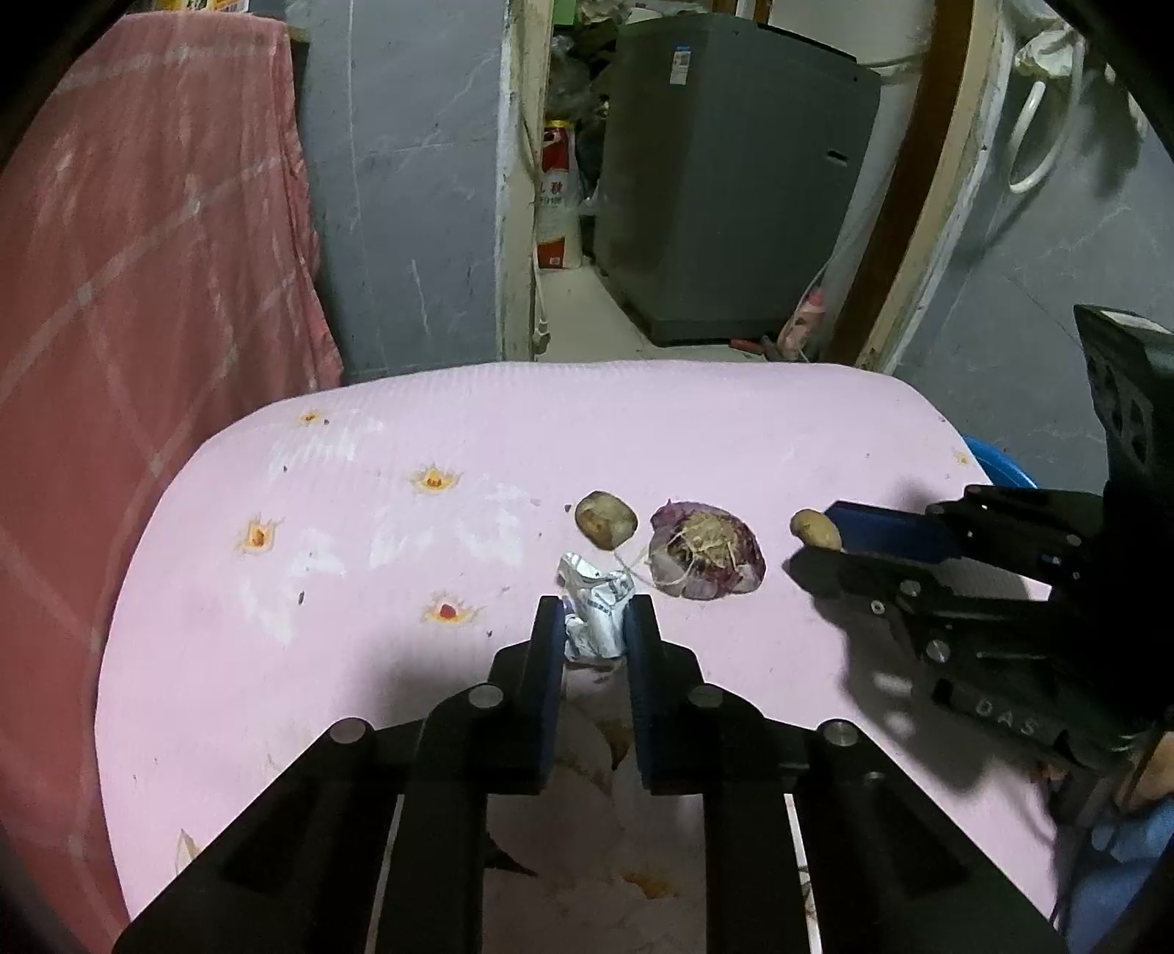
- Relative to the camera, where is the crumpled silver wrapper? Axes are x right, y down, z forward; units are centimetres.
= 0.1, 3.3, 11.7
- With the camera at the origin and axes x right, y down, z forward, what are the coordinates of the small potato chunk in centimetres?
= 0.5, 0.9, 15.1
